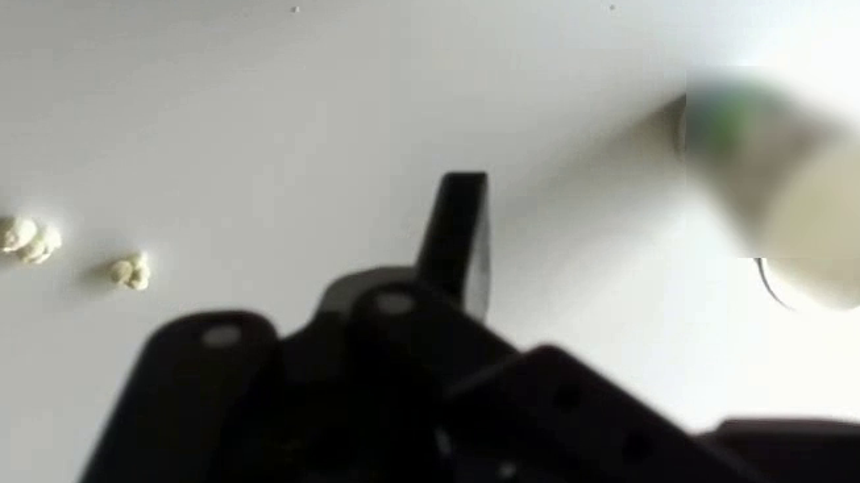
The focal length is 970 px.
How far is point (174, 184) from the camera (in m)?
0.423
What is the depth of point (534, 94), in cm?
46.7
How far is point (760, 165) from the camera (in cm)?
41.8
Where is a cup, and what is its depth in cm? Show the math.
Location: (825, 191)
Endpoints: (762, 277), (830, 117)
Size in pixels = √((830 − 762)² + (277 − 117)²) = 174 px
Real size ≈ 7.5 cm
Depth = focal length × real size / size in pixels = 970 × 7.5 / 174 = 41.8 cm
